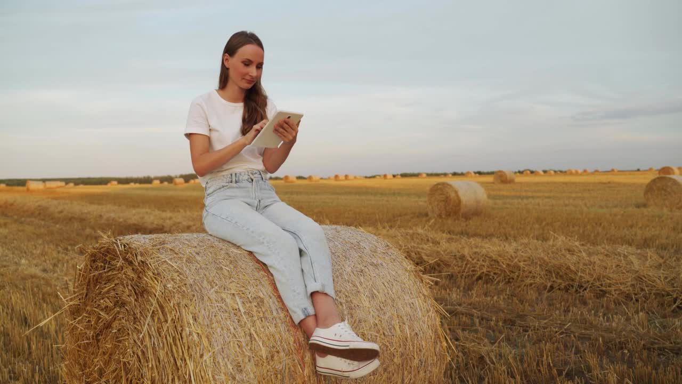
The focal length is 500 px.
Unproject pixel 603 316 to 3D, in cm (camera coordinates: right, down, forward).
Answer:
(255, 120, 489)

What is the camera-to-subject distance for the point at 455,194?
40.8 ft

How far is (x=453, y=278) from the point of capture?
6.56 meters

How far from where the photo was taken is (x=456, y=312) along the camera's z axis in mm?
4973

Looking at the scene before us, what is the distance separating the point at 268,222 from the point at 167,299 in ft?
2.15

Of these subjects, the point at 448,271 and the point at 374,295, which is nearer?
the point at 374,295

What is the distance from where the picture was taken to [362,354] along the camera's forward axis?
240 cm

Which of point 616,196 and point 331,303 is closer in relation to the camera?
point 331,303

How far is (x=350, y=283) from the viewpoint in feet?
10.1

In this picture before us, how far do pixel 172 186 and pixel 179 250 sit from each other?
34010 millimetres

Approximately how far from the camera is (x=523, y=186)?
2433 centimetres

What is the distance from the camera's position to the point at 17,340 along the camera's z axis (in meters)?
4.11

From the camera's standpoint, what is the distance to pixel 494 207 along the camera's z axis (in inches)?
571

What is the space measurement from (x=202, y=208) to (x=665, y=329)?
14994mm

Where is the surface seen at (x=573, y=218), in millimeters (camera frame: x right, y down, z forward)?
(5140, 584, 11156)

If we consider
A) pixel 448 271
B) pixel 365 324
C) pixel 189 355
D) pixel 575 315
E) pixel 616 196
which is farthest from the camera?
pixel 616 196

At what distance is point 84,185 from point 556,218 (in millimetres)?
36450

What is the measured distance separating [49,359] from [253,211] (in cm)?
222

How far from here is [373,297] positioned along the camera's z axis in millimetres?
3094

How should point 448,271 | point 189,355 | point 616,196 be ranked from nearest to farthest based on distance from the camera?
point 189,355 < point 448,271 < point 616,196

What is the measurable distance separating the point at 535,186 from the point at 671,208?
9783mm

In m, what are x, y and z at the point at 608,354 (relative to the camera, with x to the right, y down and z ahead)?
(2.08, 1.27, 3.93)

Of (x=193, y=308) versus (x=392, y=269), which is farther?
(x=392, y=269)
